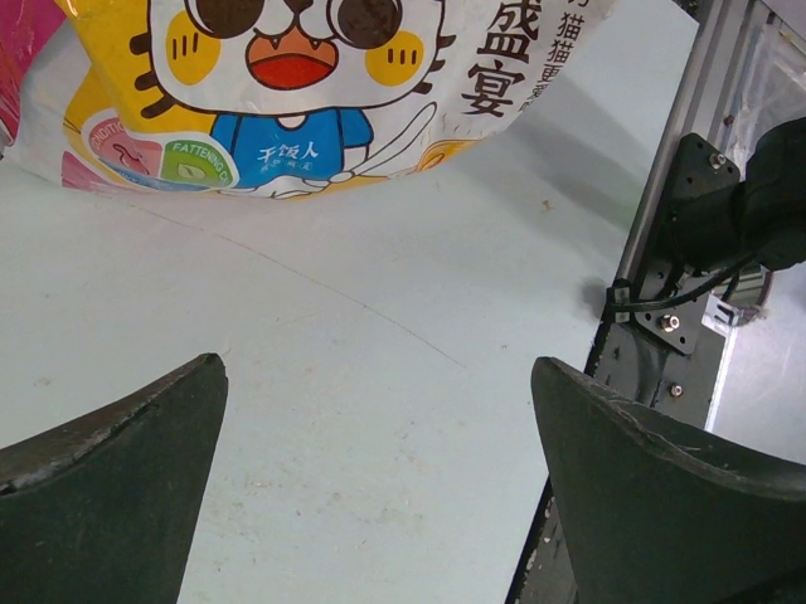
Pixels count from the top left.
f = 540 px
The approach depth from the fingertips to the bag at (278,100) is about 111 mm.
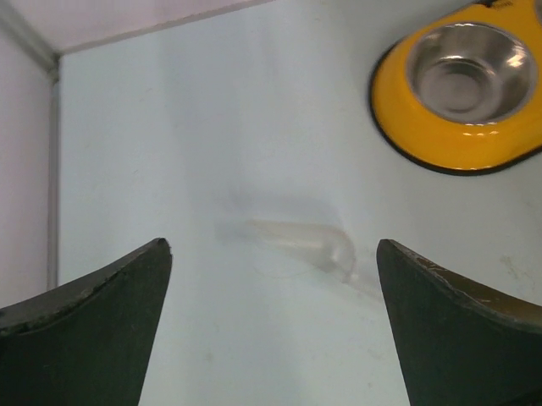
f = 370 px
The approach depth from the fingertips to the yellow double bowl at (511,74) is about 300 mm.
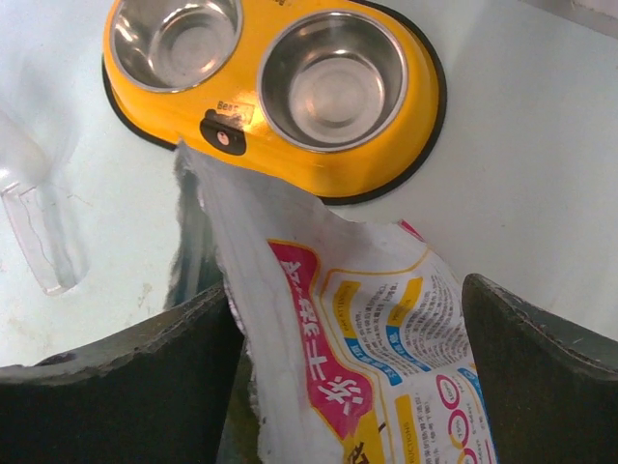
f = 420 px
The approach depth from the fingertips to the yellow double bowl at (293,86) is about 297 mm.
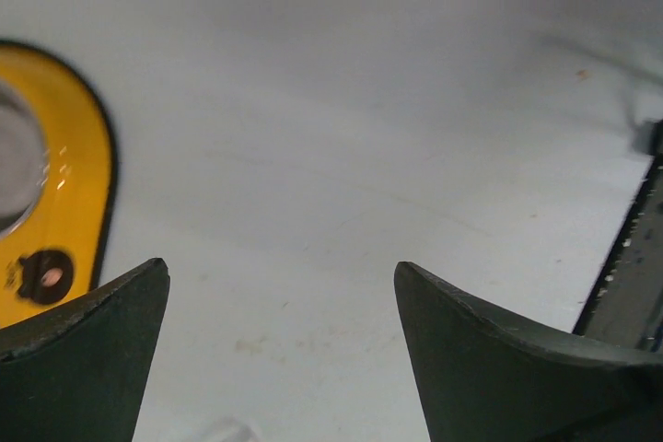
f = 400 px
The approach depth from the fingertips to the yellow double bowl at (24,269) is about 91 mm.
